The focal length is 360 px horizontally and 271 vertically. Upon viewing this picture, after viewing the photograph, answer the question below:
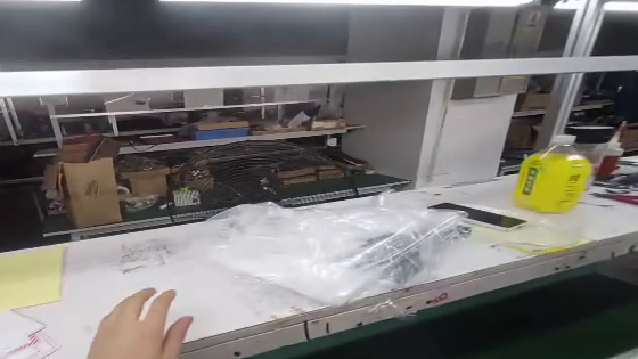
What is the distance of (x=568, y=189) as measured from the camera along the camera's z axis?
0.929 meters

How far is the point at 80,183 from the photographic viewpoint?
59.86 inches

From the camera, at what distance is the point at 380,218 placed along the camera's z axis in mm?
686

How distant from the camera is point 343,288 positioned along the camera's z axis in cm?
49.6

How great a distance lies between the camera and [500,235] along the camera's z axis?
2.519ft

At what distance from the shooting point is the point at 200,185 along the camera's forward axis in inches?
83.97

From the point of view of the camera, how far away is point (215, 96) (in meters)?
2.388

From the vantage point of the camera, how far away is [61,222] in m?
1.681

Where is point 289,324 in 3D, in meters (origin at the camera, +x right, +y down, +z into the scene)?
(-0.036, 0.239, 0.443)

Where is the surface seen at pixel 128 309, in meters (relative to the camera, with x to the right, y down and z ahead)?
(-0.183, 0.171, 0.308)

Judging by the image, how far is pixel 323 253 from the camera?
20.97 inches
